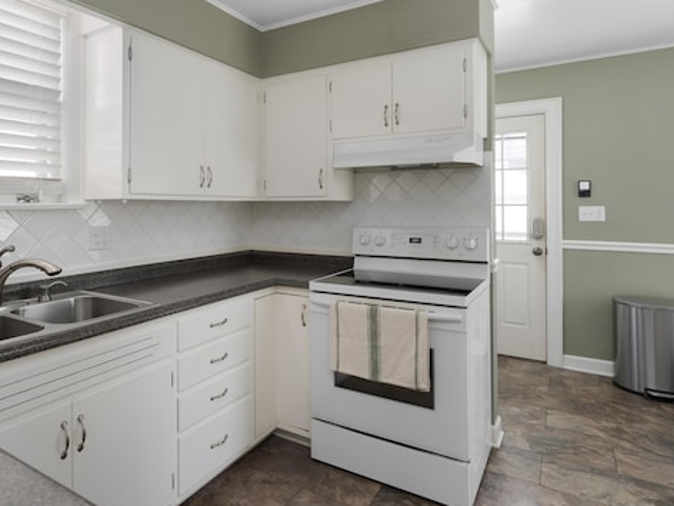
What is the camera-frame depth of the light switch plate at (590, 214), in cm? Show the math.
Opposite edges: (577, 213), (605, 213)
Physical size parallel to the image plane ~ 21.7 cm
Size in pixels = 605 - 577 = 28 px
Focal length ~ 460 px
Depth = focal length * physical size / size in pixels = 460 * 21.7 / 28 = 356.5 cm
